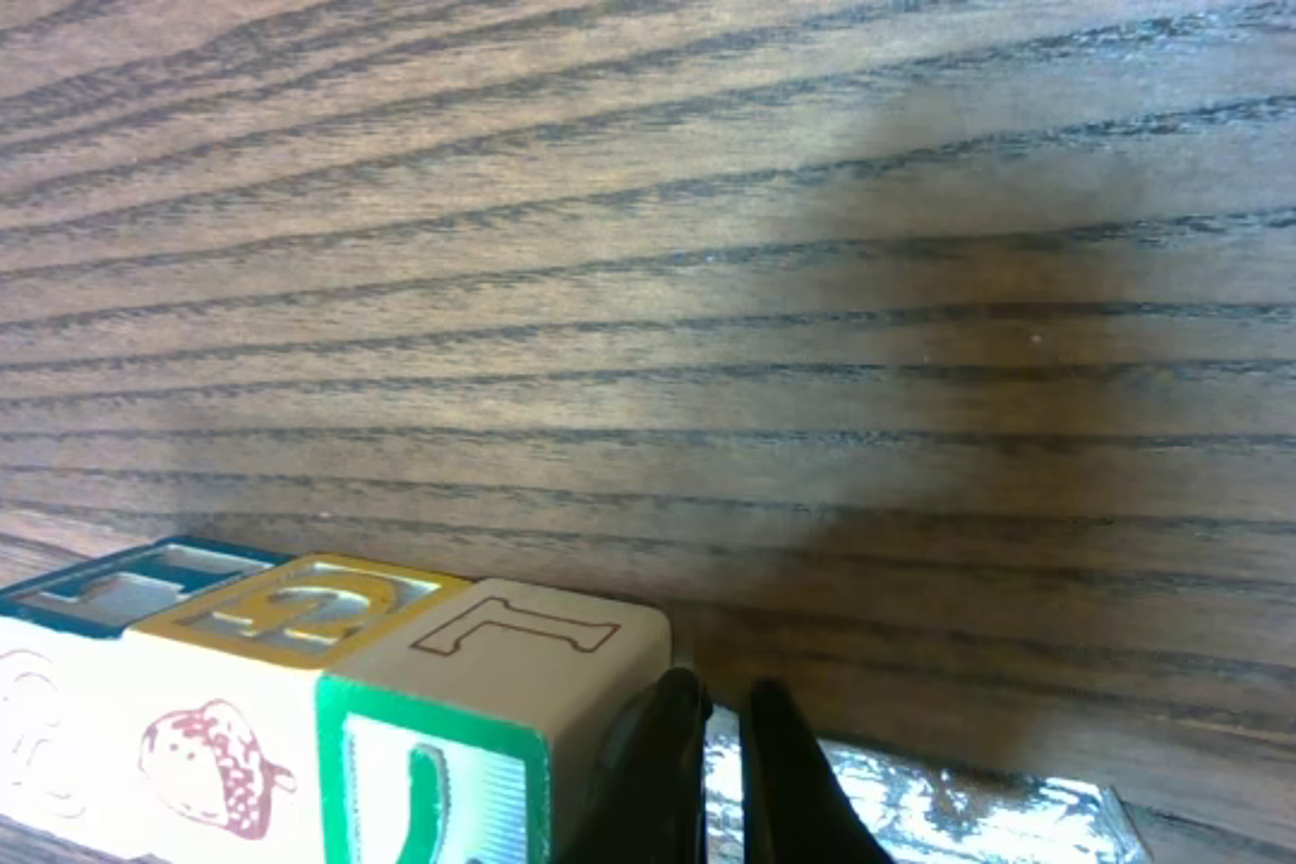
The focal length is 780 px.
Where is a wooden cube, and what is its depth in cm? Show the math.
Pixel: (471, 709)
Opposite edges: (320, 722), (610, 722)
Apparent span = 610 − 320 = 290 px
Actual span ≈ 3.2 cm
Distance = focal length × actual span ÷ apparent span = 780 × 3.2 ÷ 290 = 8.6 cm
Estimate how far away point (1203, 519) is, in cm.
8.2
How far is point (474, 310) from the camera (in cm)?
10.5
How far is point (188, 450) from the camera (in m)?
0.125
